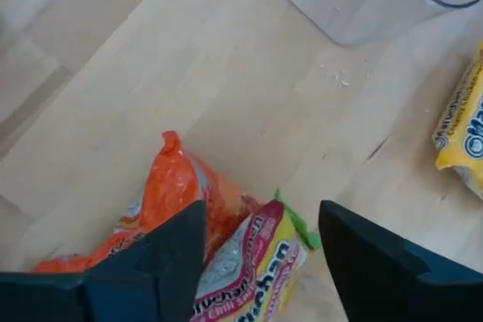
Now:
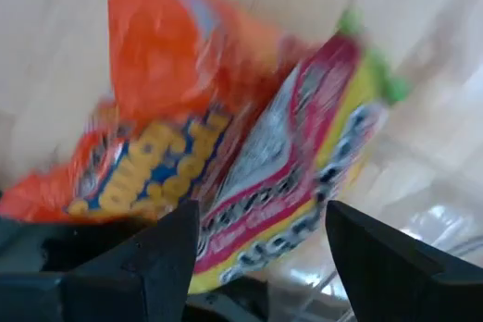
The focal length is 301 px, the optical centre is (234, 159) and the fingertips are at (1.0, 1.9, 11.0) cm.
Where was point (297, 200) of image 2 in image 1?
[244, 300]
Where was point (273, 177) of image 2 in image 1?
[229, 286]
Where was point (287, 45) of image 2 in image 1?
[245, 201]
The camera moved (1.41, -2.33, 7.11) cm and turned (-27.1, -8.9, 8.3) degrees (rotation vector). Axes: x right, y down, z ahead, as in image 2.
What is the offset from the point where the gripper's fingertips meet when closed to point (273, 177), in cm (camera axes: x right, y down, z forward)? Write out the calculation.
Same point in image 1: (229, 286)
Lens distortion: small
With the camera's turn undone = (229, 286) rotated by (27.1, 8.9, -8.3) degrees = (283, 134)
Shift in y = 134 - 177 = -43 px
Pixels from centre = 134 - 159 = -25 px
Depth = (focal length * move down - pixels from centre * move ahead) / shift = (301 * (-2.33) - (-25) * 7.11) / (-43) = (-701.33 - (-177.75)) / (-43) = -523.58 / (-43) = 12.2 cm
Right of the camera = (x - centre x) * depth / focal length = (273 - 234) * 12.2 / 301 = 1.6 cm
Down from the camera = (y - centre y) * depth / focal length = (177 - 159) * 12.2 / 301 = 0.7 cm
Offset = (right, down, depth) - fingertips = (1.6, 0.7, 12.2) - (1.0, 1.9, 11.0) = (0.6, -1.2, 1.2) cm
Between the fingers? no
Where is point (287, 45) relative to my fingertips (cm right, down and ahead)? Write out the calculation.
Same point in image 1: (245, 201)
Lens distortion: small
With the camera's turn undone = (245, 201) rotated by (27.1, 8.9, -8.3) degrees = (290, 48)
Shift in x = 290 - 287 = 3 px, too small to triangulate
Depth by eye ≈ 15.6 cm
Right of the camera = (x - centre x) * depth / focal length = (287 - 234) * 15.6 / 301 = 2.7 cm
Down from the camera = (y - centre y) * depth / focal length = (45 - 159) * 15.6 / 301 = -5.9 cm
Offset = (right, down, depth) - fingertips = (2.7, -5.9, 15.6) - (1.0, 1.9, 11.0) = (1.7, -7.8, 4.6) cm
Between the fingers? no
